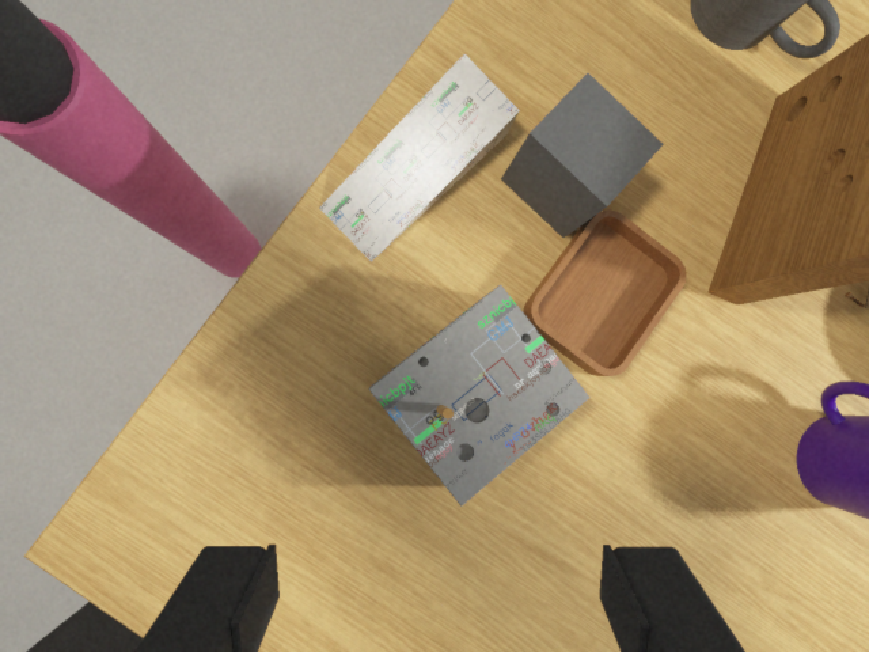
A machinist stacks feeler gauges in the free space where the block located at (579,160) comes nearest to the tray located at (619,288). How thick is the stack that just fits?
0.4cm
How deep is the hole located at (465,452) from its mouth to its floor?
0.4cm
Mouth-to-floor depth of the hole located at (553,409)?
0.7cm
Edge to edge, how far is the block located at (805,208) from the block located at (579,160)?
10.8cm
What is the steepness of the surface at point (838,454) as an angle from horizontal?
88 deg
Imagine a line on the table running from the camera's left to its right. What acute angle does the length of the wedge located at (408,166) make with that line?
44 deg
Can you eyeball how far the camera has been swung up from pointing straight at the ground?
7 deg
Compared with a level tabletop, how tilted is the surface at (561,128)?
0 deg
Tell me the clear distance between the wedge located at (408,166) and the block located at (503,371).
7.6cm
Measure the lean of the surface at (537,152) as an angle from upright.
0 deg
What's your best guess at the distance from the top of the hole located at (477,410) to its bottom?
0.9cm
